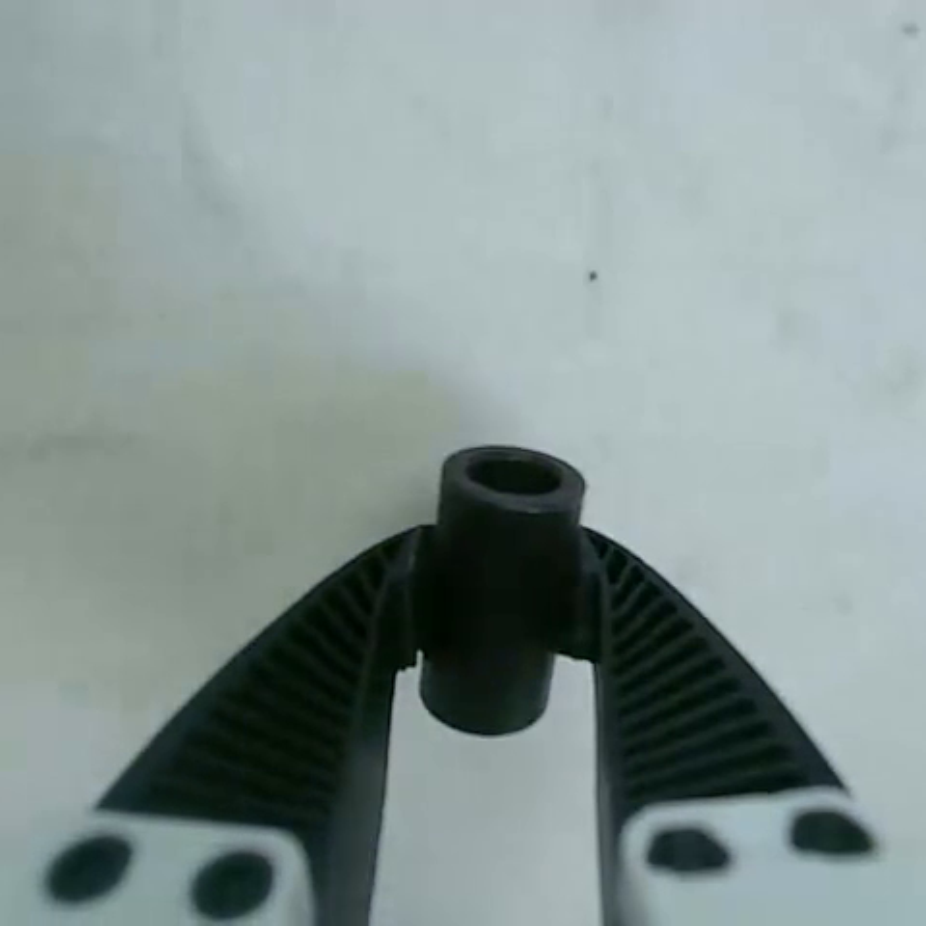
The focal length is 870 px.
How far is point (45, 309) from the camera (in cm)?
12.5
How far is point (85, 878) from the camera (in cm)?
7.4
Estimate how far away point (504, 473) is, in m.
0.12
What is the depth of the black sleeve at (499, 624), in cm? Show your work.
Physical size ~ 4.1 cm
Edge pixels: (480, 733), (531, 450)
Size in the image = sqrt((531 - 480)**2 + (733 - 450)**2) = 288 px
Distance = focal length * physical size / size in the image = 870 * 4.1 / 288 = 12.4 cm
